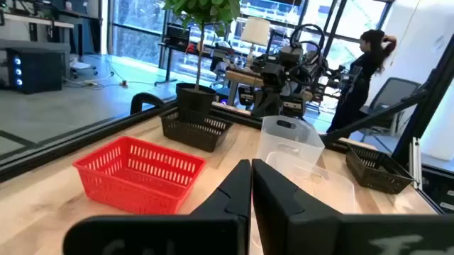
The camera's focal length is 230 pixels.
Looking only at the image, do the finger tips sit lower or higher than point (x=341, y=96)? Lower.
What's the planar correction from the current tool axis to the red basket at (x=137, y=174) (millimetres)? 164 millimeters left; 146 millimeters down.
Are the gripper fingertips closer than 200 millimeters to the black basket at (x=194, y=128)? No.
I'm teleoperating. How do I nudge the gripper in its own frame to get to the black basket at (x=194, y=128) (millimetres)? 89 millimeters left; 119 millimeters down; 392 millimeters forward.
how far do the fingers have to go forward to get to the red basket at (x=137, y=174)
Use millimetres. 239 millimeters.
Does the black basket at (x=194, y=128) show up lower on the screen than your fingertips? No.
